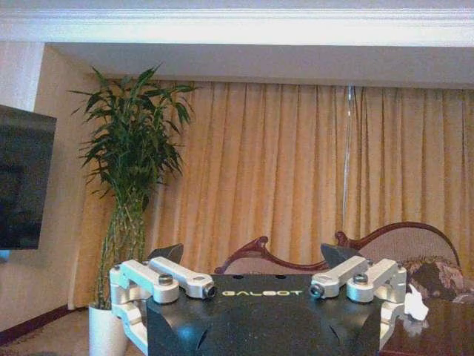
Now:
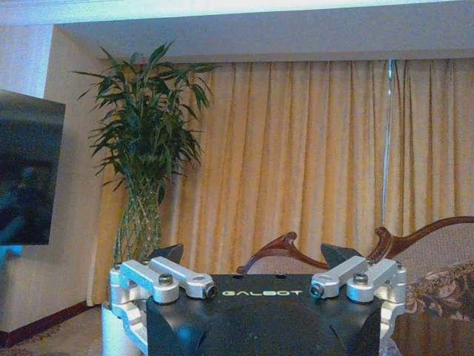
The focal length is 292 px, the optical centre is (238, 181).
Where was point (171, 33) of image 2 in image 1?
[157, 56]
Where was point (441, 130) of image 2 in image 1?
[392, 148]
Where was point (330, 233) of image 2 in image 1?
[298, 237]
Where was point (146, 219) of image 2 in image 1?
[132, 225]
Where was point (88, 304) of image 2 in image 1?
[69, 308]
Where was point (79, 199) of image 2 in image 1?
[64, 206]
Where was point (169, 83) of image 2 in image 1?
[155, 101]
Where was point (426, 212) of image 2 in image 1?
[379, 218]
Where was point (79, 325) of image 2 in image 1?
[62, 327]
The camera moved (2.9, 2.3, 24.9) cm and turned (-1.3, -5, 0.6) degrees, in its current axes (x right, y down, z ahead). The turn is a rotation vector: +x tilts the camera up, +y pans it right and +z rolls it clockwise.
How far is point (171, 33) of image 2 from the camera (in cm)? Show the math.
Same point in image 1: (157, 56)
Lens distortion: small
Corrected for the turn = (157, 56) rotated by (1.3, 5, -0.6) degrees = (182, 51)
Shift in y = 51 − 33 = 18 px
Pixels from centre = 51 − 181 = -130 px
Depth = (focal length × move down − pixels from centre × move ahead) ÷ shift = (292 × 2.3 − (-130) × 24.9) ÷ 18 = (671.6 − (-3237)) ÷ 18 = 3908.6 ÷ 18 = 217.1 cm
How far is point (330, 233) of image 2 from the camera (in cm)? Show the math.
Same point in image 1: (298, 237)
Lens distortion: small
Corrected for the turn = (298, 237) rotated by (1.3, 5, -0.6) degrees = (325, 231)
Shift in x = 325 − 330 = -5 px, too small to triangulate
Depth ≈ 237.3 cm
